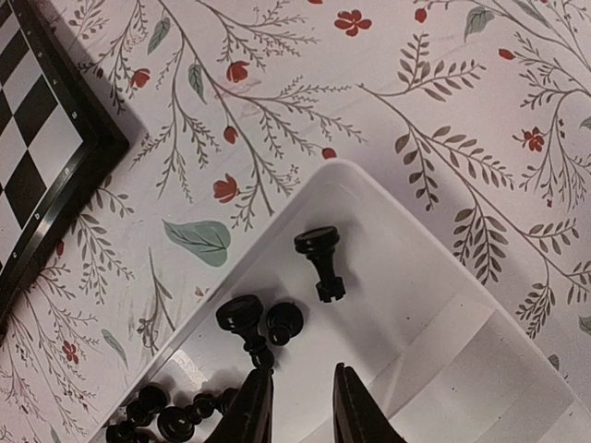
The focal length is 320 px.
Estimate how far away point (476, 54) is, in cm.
12.5
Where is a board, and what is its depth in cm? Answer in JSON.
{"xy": [62, 143], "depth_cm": 12.3}
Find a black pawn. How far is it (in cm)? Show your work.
Position in the image: (283, 317)
Edges: (267, 324), (303, 324)
Apparent size = 303 - 267 = 36 px
Real size ~ 1.5 cm
Distance from the camera = focal length * real size / apparent size = 320 * 1.5 / 36 = 13.3 cm
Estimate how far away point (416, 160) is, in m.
0.128
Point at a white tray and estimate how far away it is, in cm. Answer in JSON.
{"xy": [476, 353], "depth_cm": 12.4}
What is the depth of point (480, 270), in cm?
12.6
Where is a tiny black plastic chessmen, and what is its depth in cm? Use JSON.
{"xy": [317, 244], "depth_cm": 11.5}
